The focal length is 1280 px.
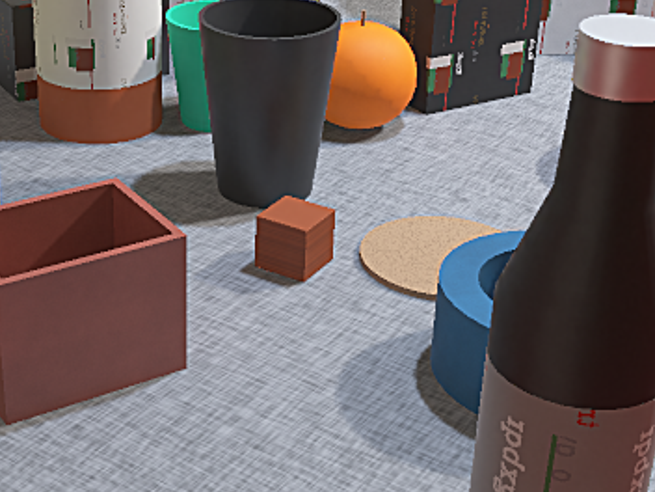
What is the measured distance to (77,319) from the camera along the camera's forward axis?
582 mm

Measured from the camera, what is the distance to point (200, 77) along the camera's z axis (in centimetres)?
87.1

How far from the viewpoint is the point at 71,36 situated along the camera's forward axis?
83.4cm

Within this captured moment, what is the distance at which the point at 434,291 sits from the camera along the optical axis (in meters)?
0.706

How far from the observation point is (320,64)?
75.5 cm

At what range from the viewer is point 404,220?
0.780m

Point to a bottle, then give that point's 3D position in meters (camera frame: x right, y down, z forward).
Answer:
(577, 369), at (0.078, 0.039, 0.416)

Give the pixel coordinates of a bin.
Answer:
(69, 306)
